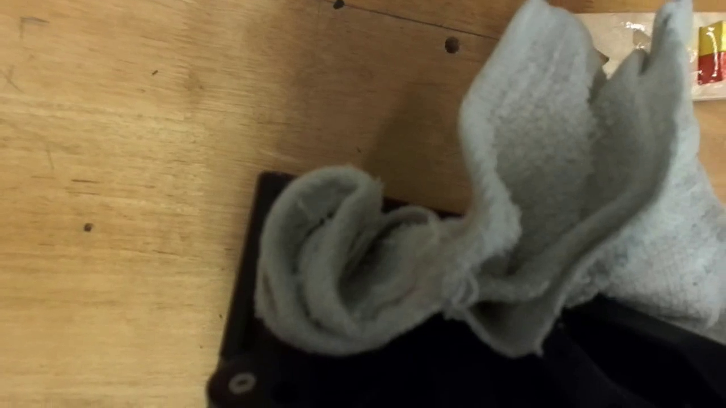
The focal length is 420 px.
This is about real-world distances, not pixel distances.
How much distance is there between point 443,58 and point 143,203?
0.19 m

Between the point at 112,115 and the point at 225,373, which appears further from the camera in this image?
the point at 112,115

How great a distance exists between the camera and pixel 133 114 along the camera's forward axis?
0.22m

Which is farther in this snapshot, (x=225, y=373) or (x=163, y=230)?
(x=163, y=230)

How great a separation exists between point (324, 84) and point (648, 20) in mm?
198

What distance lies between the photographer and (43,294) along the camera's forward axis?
21.6cm

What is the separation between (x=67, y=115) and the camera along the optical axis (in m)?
0.21

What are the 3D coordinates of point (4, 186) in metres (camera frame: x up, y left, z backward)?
(0.010, 0.180, -0.208)

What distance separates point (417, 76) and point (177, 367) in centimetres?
21.4

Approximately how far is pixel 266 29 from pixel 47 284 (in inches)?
6.94

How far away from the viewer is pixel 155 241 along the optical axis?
224 mm

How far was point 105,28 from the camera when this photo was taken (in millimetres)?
210

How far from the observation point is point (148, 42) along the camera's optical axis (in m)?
0.21

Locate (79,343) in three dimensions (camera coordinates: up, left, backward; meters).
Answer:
(-0.073, 0.152, -0.221)

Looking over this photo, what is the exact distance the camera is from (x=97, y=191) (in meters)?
0.22

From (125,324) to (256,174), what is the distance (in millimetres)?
107

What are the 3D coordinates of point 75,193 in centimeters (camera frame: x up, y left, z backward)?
(0.7, 14.9, -21.4)

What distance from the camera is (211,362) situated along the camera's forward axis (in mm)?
235

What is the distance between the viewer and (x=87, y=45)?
0.687 feet

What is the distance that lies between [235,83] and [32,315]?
0.525 ft
